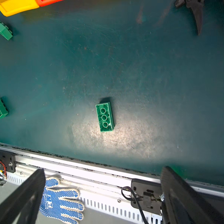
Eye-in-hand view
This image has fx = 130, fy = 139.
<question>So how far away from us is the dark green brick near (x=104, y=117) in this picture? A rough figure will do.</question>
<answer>roughly 12 inches</answer>
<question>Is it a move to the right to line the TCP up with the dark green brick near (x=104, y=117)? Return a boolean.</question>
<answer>true</answer>
